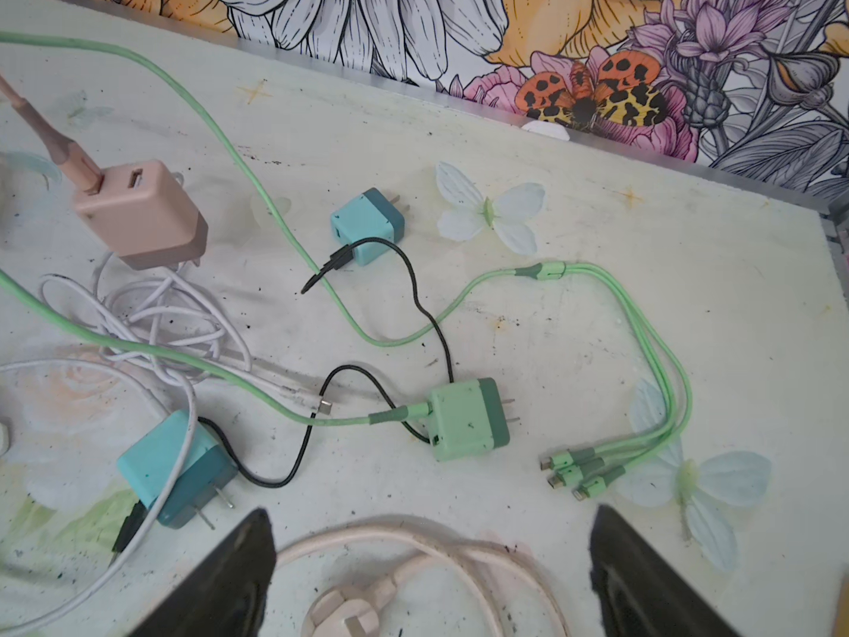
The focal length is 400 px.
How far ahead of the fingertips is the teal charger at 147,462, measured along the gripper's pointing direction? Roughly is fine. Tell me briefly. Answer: 9 cm.
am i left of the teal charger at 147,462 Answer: No
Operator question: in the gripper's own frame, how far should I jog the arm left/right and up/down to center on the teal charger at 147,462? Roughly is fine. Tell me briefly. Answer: The gripper should go 15 cm left and 8 cm down.
